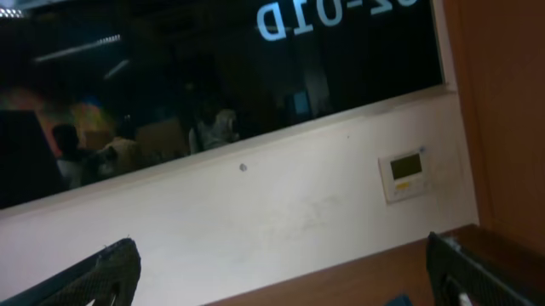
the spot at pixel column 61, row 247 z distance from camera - 68.4 cm.
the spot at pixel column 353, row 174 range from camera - 71.2 cm.
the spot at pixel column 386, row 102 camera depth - 68.6 cm.
